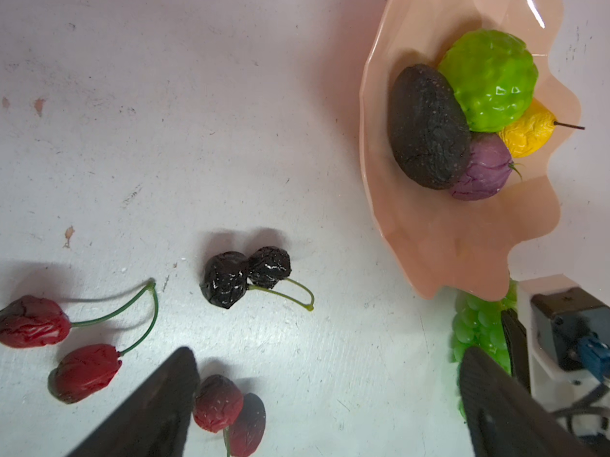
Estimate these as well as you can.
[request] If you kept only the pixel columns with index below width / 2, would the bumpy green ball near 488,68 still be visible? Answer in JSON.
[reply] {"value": "no"}
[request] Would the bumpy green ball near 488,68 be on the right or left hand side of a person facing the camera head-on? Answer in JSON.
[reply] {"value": "left"}
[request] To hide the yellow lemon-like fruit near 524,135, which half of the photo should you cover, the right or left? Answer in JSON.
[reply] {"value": "right"}
